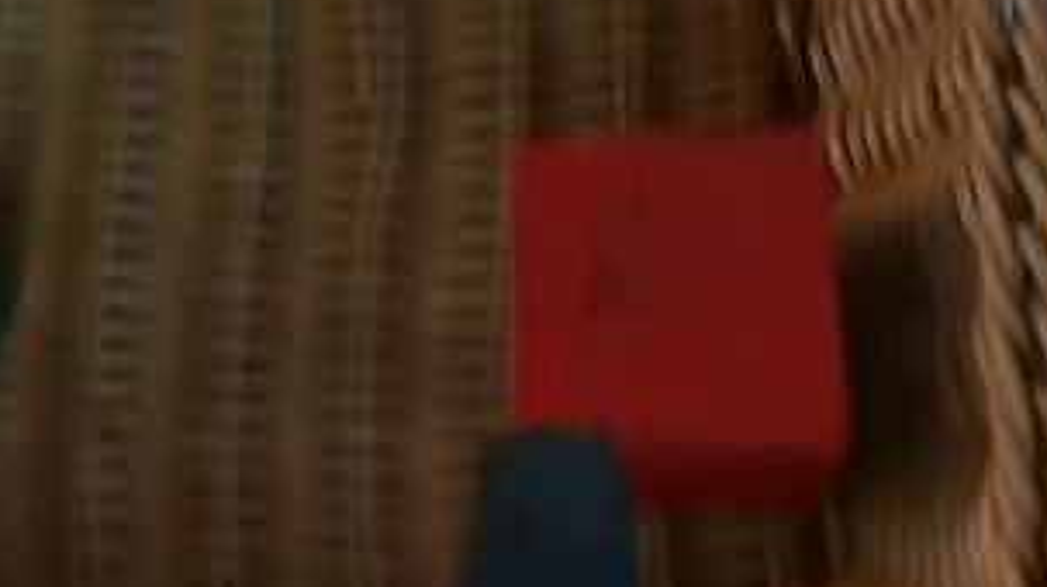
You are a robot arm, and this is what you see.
0.023 m: is the red cube wider than that?
yes
